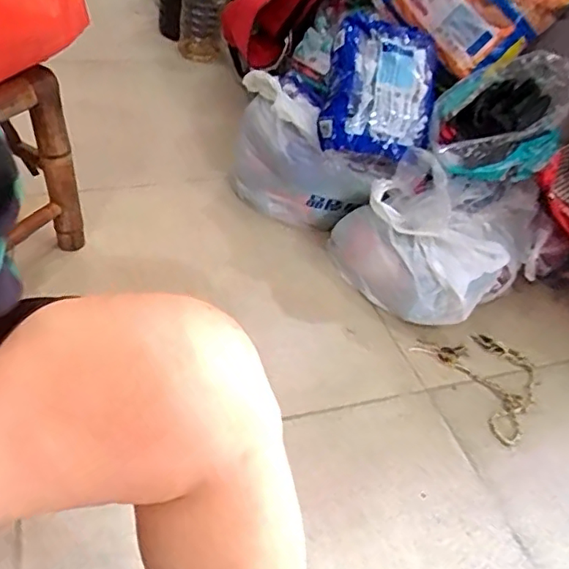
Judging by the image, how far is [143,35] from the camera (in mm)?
1679

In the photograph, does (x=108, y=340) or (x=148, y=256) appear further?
(x=148, y=256)

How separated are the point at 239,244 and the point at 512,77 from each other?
20.88 inches

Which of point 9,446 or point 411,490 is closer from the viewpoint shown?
point 9,446

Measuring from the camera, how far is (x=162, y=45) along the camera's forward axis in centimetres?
163.6

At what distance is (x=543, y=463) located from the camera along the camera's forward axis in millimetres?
844

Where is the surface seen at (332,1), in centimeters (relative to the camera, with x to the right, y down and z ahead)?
(9.4, -55.8, 113.2)

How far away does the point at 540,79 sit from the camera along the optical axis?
0.92 m

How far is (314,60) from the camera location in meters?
1.10

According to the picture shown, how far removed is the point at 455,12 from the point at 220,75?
0.79 meters

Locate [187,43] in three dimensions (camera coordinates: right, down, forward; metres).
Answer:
(-0.264, -0.650, 1.526)

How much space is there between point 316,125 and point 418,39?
210 mm

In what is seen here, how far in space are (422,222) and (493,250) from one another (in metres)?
0.12

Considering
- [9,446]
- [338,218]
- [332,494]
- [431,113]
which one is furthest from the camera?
[338,218]

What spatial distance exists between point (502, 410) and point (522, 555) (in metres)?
0.22

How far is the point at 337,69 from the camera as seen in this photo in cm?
93.6

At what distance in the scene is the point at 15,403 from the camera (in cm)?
34.5

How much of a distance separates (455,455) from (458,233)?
35.5 cm

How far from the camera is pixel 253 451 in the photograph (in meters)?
0.39

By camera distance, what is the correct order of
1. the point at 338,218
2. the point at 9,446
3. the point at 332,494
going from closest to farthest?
the point at 9,446
the point at 332,494
the point at 338,218

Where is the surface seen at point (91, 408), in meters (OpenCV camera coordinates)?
(-0.118, 0.076, 0.342)

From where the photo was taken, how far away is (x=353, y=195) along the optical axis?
1.04 metres

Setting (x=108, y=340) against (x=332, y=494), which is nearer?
(x=108, y=340)
